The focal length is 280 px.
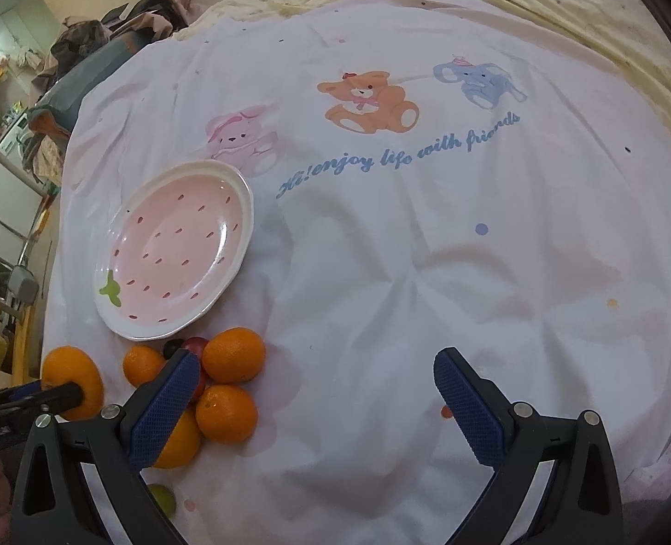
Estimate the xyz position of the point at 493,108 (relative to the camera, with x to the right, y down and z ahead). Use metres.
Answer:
(0.179, -0.181, 0.242)

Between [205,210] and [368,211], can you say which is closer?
[368,211]

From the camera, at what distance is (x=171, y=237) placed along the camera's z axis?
0.263m

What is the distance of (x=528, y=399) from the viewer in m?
0.142

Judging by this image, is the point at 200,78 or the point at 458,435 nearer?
the point at 458,435

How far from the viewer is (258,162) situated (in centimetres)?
27.6

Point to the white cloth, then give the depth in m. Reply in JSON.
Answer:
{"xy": [421, 286], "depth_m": 0.197}

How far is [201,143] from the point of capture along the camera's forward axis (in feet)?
1.025

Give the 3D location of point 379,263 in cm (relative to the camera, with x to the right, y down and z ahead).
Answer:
(3.1, -0.6, 20.1)

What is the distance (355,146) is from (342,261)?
119 mm

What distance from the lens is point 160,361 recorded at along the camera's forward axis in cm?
18.6

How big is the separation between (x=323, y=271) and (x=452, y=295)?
9.4 cm

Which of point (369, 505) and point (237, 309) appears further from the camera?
point (237, 309)

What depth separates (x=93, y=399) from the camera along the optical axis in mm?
136

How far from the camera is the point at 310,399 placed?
0.553ft

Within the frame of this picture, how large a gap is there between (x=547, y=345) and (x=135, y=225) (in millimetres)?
410

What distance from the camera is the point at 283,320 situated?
0.202m

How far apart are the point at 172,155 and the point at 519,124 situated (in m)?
0.412
